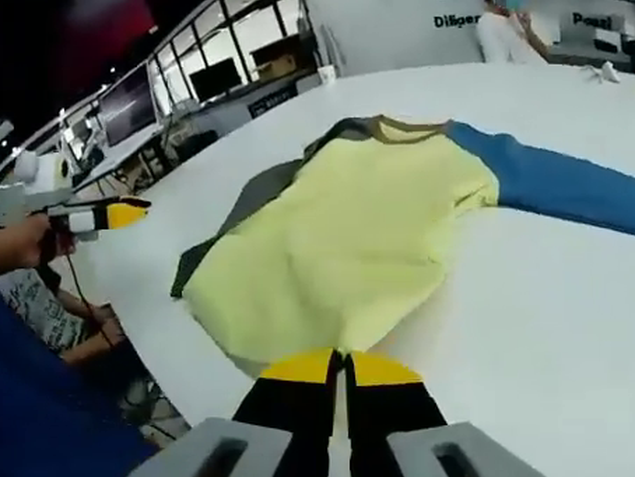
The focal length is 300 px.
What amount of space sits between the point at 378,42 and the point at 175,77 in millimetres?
4517

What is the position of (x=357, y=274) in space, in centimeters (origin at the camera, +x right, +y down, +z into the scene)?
(2.9, 2.7, 21.8)

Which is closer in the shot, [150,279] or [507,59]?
[150,279]

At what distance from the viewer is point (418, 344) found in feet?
0.573

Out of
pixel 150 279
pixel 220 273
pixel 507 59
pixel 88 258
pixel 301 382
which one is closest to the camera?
pixel 301 382

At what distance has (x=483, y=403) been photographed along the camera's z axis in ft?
0.420

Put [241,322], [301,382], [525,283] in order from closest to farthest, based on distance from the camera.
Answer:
[301,382]
[525,283]
[241,322]

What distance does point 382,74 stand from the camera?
1.026 metres

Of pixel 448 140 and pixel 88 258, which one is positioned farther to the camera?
pixel 88 258

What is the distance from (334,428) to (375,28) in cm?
302.6

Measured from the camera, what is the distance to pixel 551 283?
0.163 metres

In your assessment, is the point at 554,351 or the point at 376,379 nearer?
the point at 376,379

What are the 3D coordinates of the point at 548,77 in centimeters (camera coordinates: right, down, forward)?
(61.8, -42.1, 52.3)

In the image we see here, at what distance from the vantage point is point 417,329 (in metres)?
0.184

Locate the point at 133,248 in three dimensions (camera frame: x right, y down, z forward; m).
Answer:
(-0.330, 0.023, 0.458)

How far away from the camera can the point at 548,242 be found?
0.190 m

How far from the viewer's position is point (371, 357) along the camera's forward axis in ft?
0.331

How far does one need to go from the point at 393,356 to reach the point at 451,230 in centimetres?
12.8

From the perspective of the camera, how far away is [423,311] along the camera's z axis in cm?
19.3

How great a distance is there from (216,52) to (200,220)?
16.889ft

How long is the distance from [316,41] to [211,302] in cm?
283.4

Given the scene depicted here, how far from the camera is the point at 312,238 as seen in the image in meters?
0.284

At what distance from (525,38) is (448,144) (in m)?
1.404
